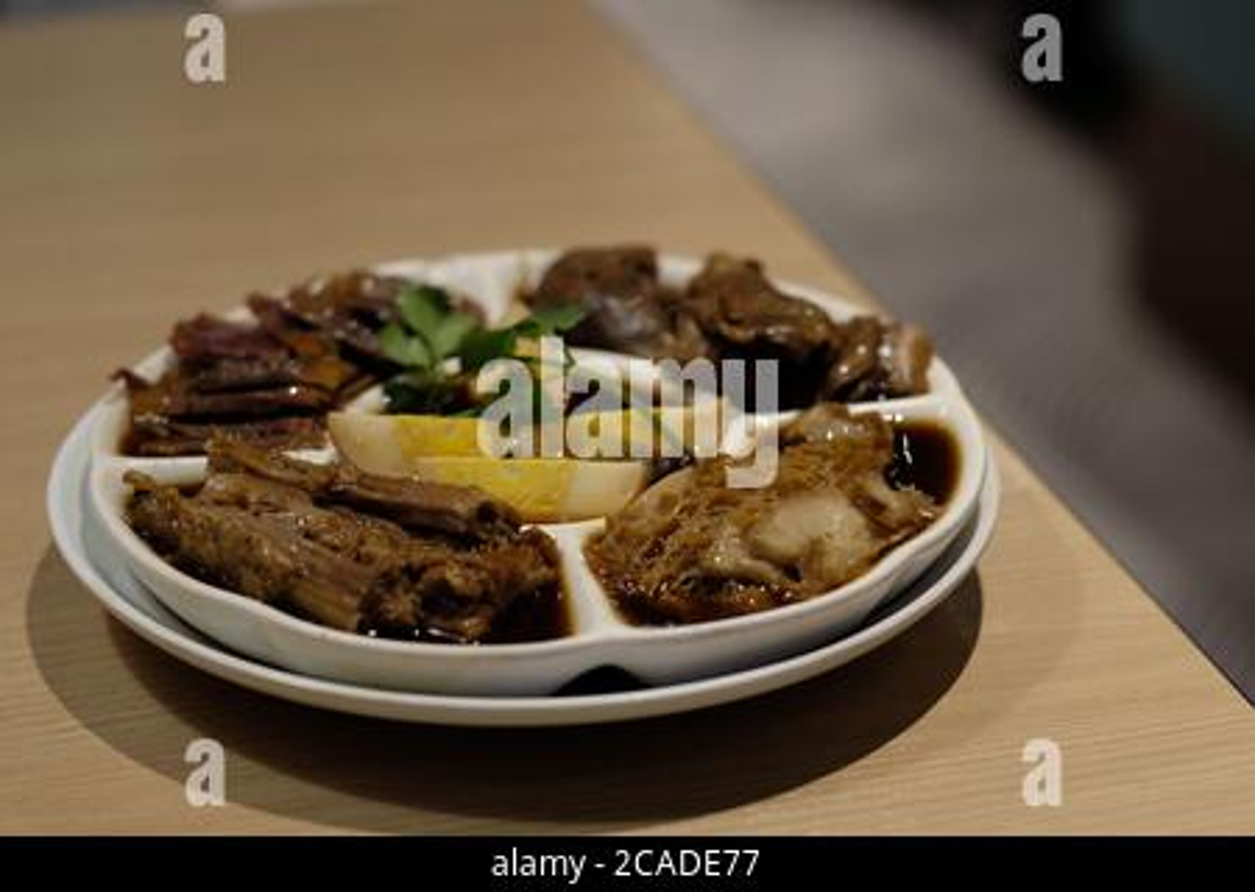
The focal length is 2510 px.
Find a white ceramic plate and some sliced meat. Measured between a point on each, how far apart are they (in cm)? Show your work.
White ceramic plate: at (475, 712), depth ≈ 63.6 cm
Sliced meat: at (338, 556), depth ≈ 66.5 cm
Offset in the image plane ≈ 5.4 cm
Depth offset = 66.5 - 63.6 = 2.9 cm
Distance = √(offset in the image plane² + depth offset²) = √(5.4² + 2.9²) = 6.1 cm
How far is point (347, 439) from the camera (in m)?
0.737
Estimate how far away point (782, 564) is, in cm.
67.8
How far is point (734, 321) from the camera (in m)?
0.798
